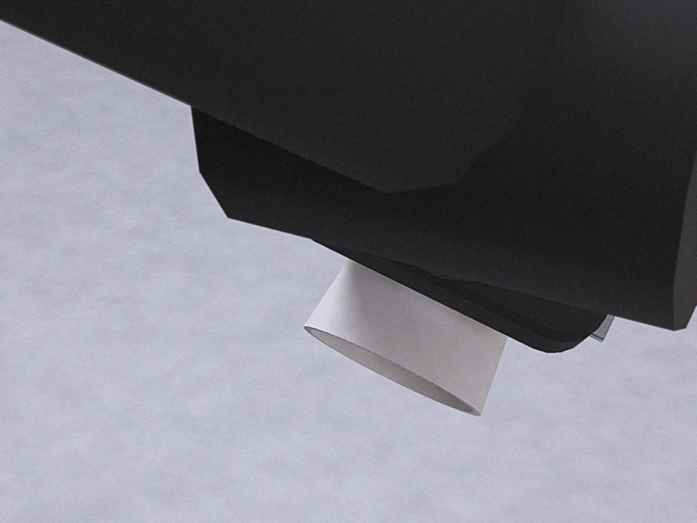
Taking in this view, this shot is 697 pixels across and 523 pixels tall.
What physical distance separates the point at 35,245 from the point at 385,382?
657 millimetres

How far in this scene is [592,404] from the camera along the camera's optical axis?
1876 millimetres

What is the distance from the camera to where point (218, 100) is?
21.6cm

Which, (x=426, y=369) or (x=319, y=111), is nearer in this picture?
(x=319, y=111)

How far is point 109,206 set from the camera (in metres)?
2.343

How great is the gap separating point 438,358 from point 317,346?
1.502m

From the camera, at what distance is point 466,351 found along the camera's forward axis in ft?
1.575

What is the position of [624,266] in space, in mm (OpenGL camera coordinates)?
(50, -1, -248)

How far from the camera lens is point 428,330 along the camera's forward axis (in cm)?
47.5

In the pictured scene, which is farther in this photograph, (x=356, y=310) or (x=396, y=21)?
(x=356, y=310)

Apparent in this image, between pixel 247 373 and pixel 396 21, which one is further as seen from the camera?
pixel 247 373

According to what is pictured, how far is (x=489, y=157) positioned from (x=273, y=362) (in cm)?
169.1

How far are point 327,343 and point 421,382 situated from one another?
0.133 feet

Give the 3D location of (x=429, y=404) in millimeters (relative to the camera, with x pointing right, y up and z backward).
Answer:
(109, -192, -1854)

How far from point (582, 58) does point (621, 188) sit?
23mm

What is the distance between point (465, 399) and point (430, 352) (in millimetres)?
23

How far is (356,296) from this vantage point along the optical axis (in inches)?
19.09

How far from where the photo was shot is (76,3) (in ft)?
0.595

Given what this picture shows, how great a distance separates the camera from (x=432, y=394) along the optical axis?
0.533m

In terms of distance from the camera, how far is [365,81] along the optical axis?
8.50 inches

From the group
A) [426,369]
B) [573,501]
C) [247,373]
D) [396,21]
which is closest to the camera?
[396,21]

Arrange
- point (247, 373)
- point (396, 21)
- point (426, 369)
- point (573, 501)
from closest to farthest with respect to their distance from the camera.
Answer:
point (396, 21) → point (426, 369) → point (573, 501) → point (247, 373)

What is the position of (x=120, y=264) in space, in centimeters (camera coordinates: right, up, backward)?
(-35.6, -0.5, -215.8)
